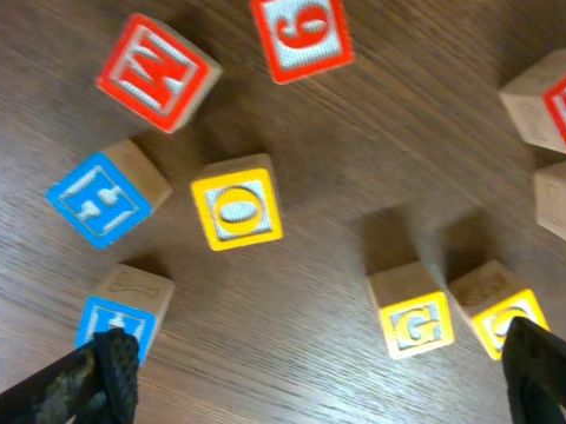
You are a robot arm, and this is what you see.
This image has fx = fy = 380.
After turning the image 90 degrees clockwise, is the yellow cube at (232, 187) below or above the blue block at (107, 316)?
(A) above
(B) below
(B)
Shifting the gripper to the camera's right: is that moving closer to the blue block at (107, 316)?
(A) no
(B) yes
(A)
